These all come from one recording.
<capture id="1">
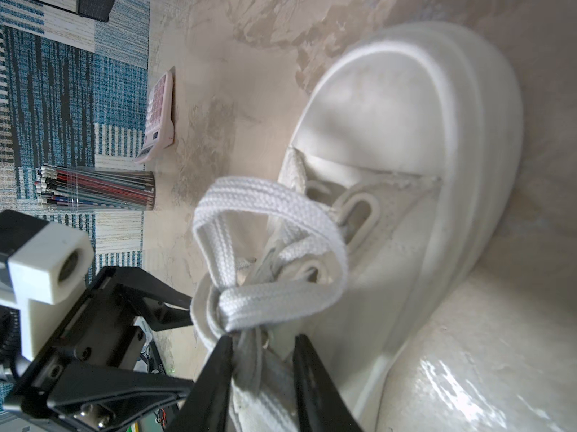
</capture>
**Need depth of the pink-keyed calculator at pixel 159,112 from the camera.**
380 mm

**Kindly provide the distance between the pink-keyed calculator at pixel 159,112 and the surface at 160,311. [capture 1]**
311 mm

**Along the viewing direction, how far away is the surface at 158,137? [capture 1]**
377 mm

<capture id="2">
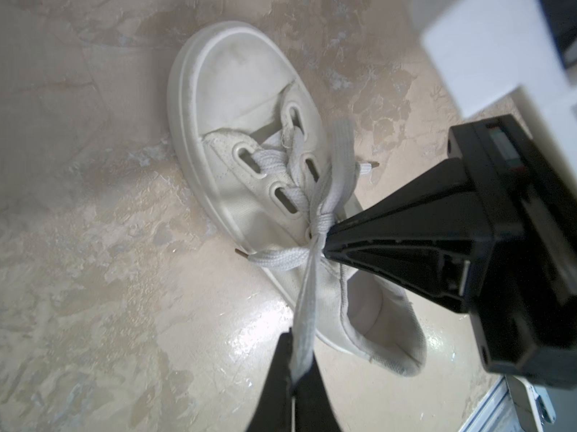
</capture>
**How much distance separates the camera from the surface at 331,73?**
212 mm

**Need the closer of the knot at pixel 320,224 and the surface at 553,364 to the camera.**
The surface at 553,364

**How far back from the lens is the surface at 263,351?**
215 mm

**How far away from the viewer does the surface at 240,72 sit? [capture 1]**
240 mm

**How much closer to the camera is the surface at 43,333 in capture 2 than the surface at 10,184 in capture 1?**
306 mm

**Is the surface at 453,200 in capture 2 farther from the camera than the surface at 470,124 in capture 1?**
Yes

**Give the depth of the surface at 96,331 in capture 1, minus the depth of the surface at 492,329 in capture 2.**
60 mm

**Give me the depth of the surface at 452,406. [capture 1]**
122 mm

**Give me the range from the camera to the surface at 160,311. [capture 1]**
211 mm

